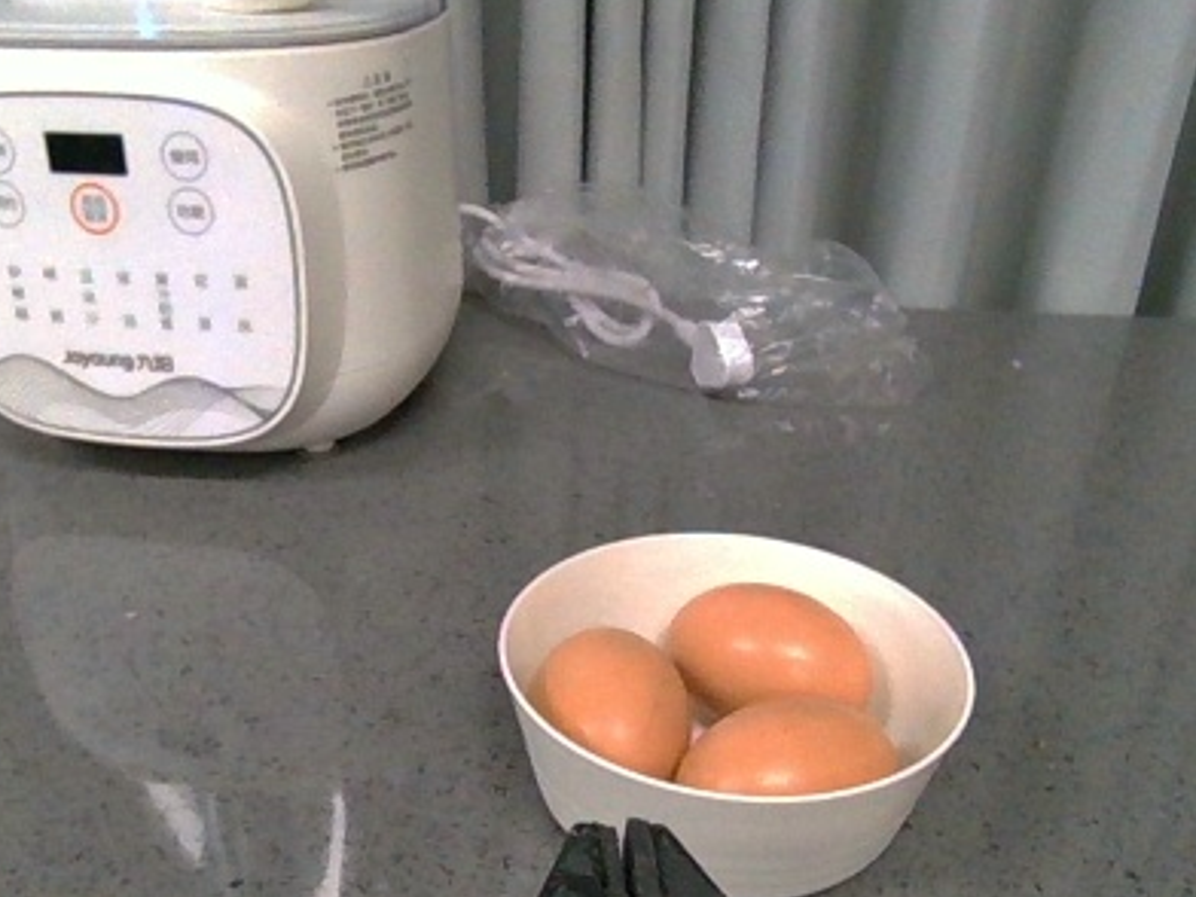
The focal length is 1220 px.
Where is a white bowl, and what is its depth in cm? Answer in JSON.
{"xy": [788, 846], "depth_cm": 27.4}
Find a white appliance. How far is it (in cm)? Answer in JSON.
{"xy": [187, 151], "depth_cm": 41.9}
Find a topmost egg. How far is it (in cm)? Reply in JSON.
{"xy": [749, 639], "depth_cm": 33.0}
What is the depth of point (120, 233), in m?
0.437
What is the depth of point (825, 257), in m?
0.580
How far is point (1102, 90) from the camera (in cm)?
63.7
